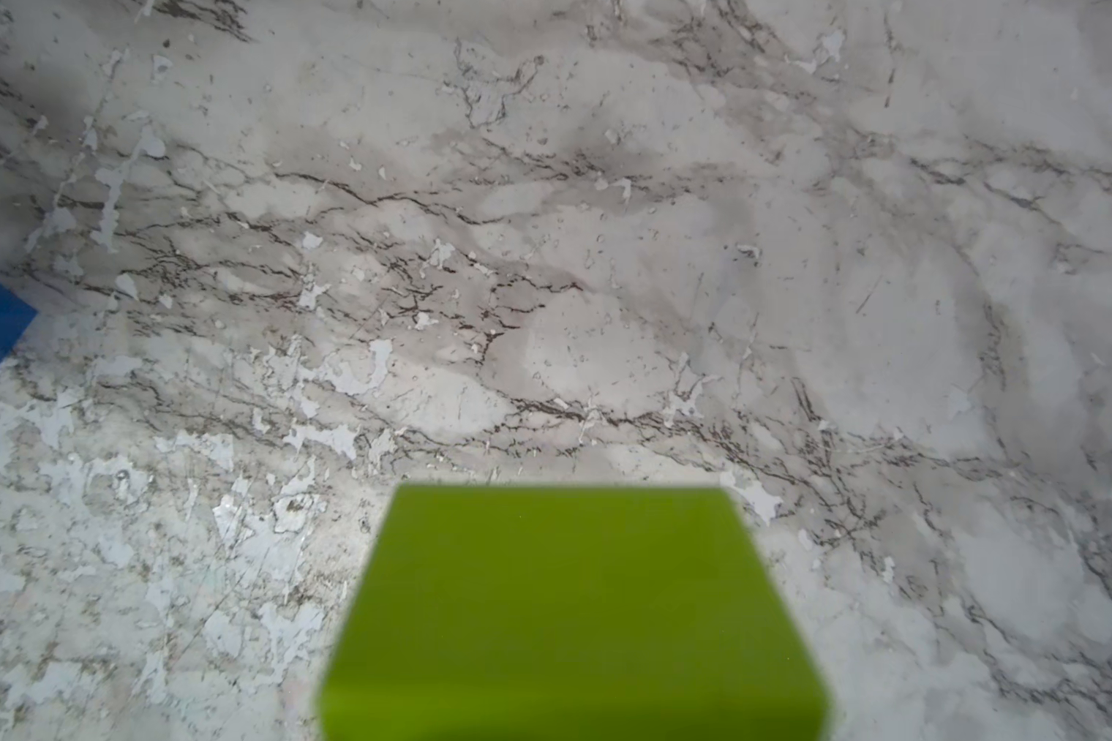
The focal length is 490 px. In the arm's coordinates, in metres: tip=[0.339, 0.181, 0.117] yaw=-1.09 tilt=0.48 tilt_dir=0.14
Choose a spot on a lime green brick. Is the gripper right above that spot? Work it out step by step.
Lime green brick: at (656, 622)
Going straight down, the gripper lands at: (493, 444)
Offset right in the picture: about 0.004 m
Offset up in the picture: about 0.022 m (measured parallel to the ground, though from here the point appears below the landing spot)
Picture right, in the arm's axes = (cos(yaw), sin(yaw)) = (cos(-1.09), sin(-1.09)) = (0.462, -0.887)
Picture up, in the arm's axes = (-sin(yaw), cos(yaw)) = (0.887, 0.462)
Move = offset right * picture right + offset up * picture up = 0.004 * (0.462, -0.887) + 0.022 * (0.887, 0.462) = (0.021, 0.007) m
Goal = tip + move = (0.339, 0.181) + (0.021, 0.007) = (0.360, 0.188) m
Distance to move = sqrt(0.021^2 + 0.007^2) = 0.022 m
Lined up (within 0.02 m)? 0.022 >= 0.02, so no
